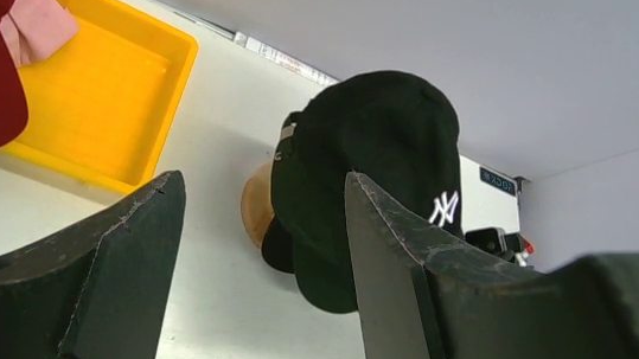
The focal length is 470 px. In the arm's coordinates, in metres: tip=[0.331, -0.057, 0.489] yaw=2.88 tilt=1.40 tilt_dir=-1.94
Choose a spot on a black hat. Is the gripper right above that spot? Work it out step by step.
Black hat: pixel (385, 126)
Where the gripper would land: (58, 316)
Offset right in the picture ≈ 0.203 m
Offset up in the picture ≈ 0.144 m
Picture right, in the arm's axes = (cos(yaw), sin(yaw)) = (cos(2.88), sin(2.88)) = (-0.966, 0.259)
Picture up, in the arm's axes = (-sin(yaw), cos(yaw)) = (-0.259, -0.966)
Move = offset right × picture right + offset up × picture up = 0.203 × (-0.966, 0.259) + 0.144 × (-0.259, -0.966) = (-0.233, -0.087) m
Target = tip + move = (0.331, -0.057) + (-0.233, -0.087) = (0.098, -0.144) m
Length of the move = √((-0.233)² + (-0.087)²) = 0.249 m
Lined up (within 0.02 m)? 0.249 ≥ 0.02, so no
